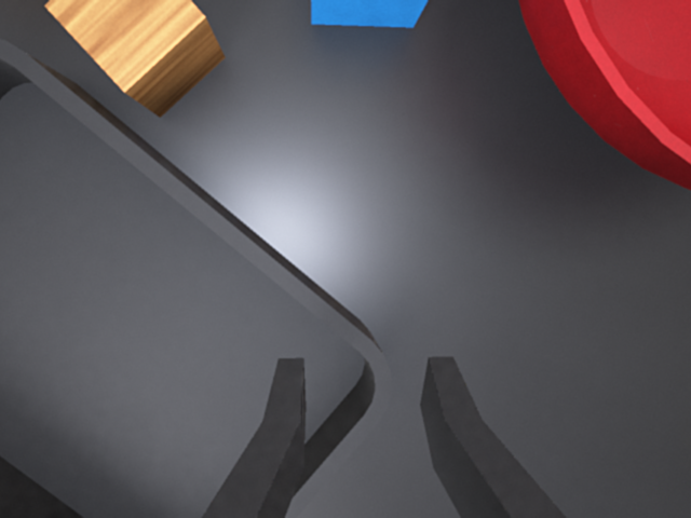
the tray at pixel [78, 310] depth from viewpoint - 0.158 meters
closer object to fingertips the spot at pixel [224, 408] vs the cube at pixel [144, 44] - the spot at pixel [224, 408]
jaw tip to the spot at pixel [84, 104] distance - 0.111 meters
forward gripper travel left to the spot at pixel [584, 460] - 0.018 meters
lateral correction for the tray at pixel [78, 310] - left 0.097 meters
